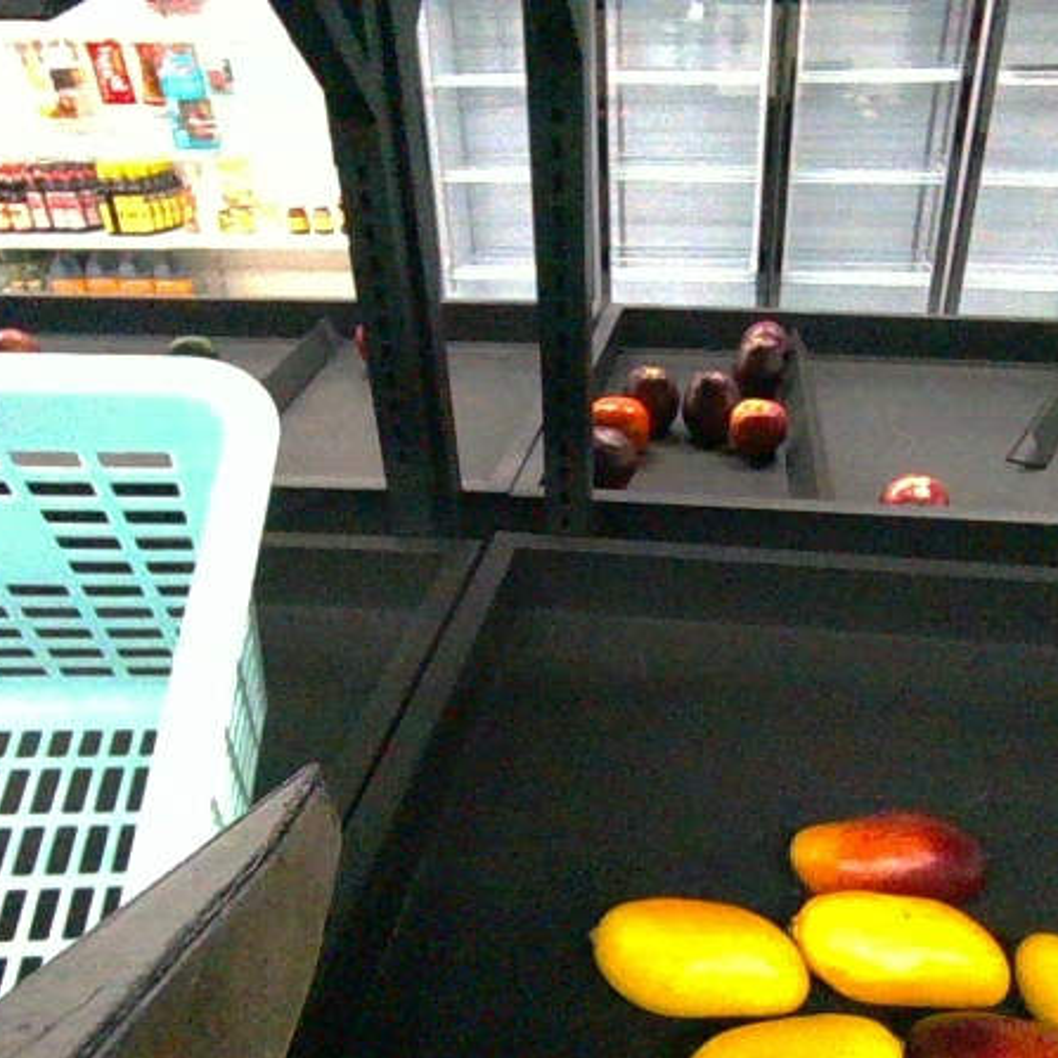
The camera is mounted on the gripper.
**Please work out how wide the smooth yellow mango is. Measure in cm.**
6.4 centimeters

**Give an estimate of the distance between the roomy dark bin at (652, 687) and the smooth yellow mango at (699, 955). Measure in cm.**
29.8 centimeters

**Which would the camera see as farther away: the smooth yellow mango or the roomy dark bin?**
the roomy dark bin

